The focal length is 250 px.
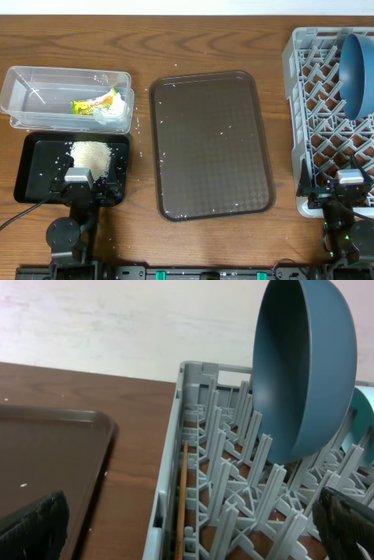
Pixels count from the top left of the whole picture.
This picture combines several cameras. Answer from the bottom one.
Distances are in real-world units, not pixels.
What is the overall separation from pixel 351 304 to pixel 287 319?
12.96 inches

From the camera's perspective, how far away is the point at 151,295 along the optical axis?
0.527m

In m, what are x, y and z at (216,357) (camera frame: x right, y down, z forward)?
(0.070, -0.146, 0.589)

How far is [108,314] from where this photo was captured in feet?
1.805

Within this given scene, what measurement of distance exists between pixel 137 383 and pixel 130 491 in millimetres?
331

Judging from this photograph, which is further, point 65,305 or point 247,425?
point 65,305

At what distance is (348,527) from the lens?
7.6 centimetres

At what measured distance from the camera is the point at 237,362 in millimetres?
593

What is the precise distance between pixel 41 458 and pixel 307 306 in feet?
1.173

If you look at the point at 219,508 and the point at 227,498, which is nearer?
the point at 219,508

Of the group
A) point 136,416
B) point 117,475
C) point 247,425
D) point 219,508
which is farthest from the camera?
point 136,416

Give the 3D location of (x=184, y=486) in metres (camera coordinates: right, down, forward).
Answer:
(-0.003, 0.080, 0.305)

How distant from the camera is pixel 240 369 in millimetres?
458

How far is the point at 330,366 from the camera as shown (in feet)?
0.609

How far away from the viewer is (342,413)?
0.202 m

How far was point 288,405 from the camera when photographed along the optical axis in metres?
0.322

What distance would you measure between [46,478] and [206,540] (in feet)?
0.695
